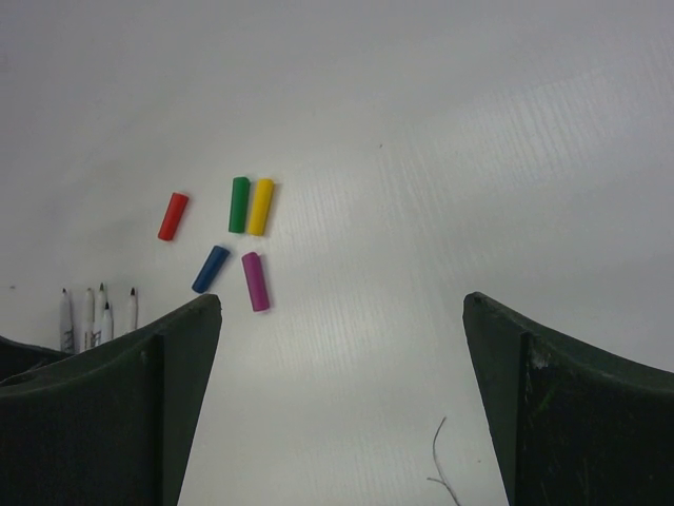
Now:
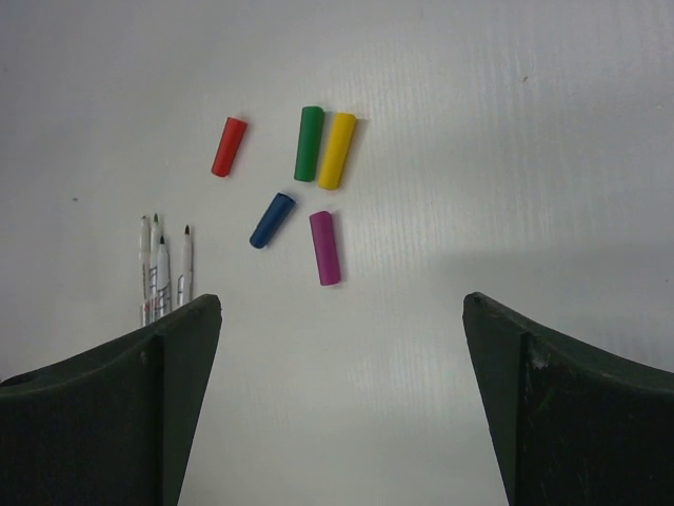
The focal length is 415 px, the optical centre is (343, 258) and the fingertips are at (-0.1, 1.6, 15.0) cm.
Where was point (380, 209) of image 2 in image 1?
[297, 246]
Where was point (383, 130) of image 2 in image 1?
[294, 189]
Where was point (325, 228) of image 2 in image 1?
[255, 265]
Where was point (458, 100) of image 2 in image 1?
[343, 164]
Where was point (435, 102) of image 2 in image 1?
[328, 167]
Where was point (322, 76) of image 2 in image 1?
[247, 158]
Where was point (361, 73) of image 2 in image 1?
[275, 152]
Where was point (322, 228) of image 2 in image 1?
[253, 265]
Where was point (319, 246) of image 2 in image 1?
[251, 280]
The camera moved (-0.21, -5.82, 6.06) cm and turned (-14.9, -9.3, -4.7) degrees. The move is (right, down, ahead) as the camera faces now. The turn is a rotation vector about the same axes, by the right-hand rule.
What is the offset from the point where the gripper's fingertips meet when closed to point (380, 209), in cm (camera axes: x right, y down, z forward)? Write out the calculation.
In image 1: (297, 246)
Lens distortion: small
With the camera's turn undone = (297, 246) rotated by (14.9, 9.3, 4.7) degrees = (370, 134)
Shift in y = 134 − 209 = -75 px
Pixels from centre = 134 − 258 = -124 px
Depth = (focal length × move down − pixels from centre × move ahead) ÷ shift = (415 × (-5.82) − (-124) × 6.06) ÷ (-75) = (-2415.3 − (-751.44)) ÷ (-75) = -1663.86 ÷ (-75) = 22.2 cm
Right of the camera = (x − centre x) × depth ÷ focal length = (380 − 343) × 22.2 ÷ 415 = 2.0 cm
Down from the camera = (y − centre y) × depth ÷ focal length = (209 − 258) × 22.2 ÷ 415 = -2.6 cm
Offset = (right, down, depth) − fingertips = (2.0, -2.6, 22.2) − (-0.1, 1.6, 15.0) = (2.1, -4.2, 7.2) cm
Is that point where the fingertips would close? no
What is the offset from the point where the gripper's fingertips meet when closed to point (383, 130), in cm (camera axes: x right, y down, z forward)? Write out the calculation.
In image 1: (294, 189)
Lens distortion: small
With the camera's turn undone = (294, 189) rotated by (14.9, 9.3, 4.7) degrees = (372, 69)
Shift in y = 69 − 130 = -61 px
Pixels from centre = 69 − 258 = -189 px
Depth = (focal length × move down − pixels from centre × move ahead) ÷ shift = (415 × (-5.82) − (-189) × 6.06) ÷ (-61) = (-2415.3 − (-1145.34)) ÷ (-61) = -1269.96 ÷ (-61) = 20.8 cm
Right of the camera = (x − centre x) × depth ÷ focal length = (383 − 343) × 20.8 ÷ 415 = 2.0 cm
Down from the camera = (y − centre y) × depth ÷ focal length = (130 − 258) × 20.8 ÷ 415 = -6.4 cm
Offset = (right, down, depth) − fingertips = (2.0, -6.4, 20.8) − (-0.1, 1.6, 15.0) = (2.1, -8.0, 5.8) cm
Is that point where the fingertips would close? no
